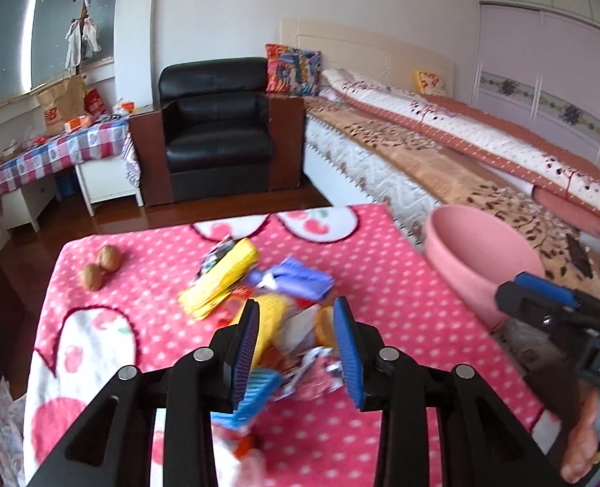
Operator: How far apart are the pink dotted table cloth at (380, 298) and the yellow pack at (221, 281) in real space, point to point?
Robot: roughly 6.7 in
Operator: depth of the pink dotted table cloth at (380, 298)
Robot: roughly 10.9 in
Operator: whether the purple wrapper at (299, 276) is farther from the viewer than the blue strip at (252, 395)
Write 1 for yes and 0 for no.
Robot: 1
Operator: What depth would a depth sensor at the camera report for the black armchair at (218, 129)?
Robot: roughly 51.4 in
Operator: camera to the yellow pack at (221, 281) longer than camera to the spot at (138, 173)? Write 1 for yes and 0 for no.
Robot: 0
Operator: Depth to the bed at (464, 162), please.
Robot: roughly 25.9 in
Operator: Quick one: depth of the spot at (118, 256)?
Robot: roughly 10.7 in
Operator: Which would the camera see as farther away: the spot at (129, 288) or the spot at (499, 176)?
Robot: the spot at (499, 176)
